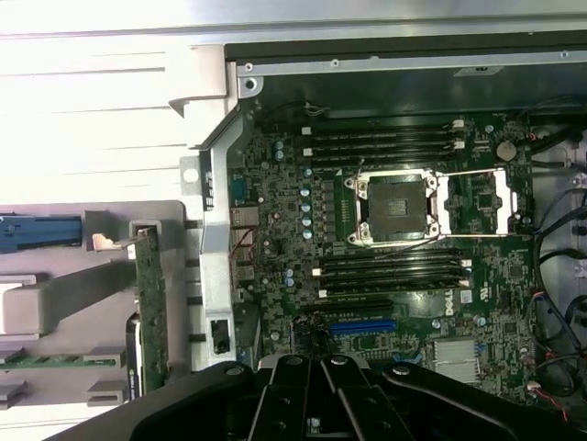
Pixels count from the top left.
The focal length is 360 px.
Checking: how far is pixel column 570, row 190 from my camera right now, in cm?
about 37.5 cm
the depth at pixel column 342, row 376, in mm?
about 101 mm
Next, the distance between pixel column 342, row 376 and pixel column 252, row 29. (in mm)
about 363 mm
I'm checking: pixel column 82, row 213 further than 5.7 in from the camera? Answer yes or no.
yes
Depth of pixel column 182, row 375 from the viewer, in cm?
about 36.8 cm
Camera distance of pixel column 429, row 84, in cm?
about 26.3 cm
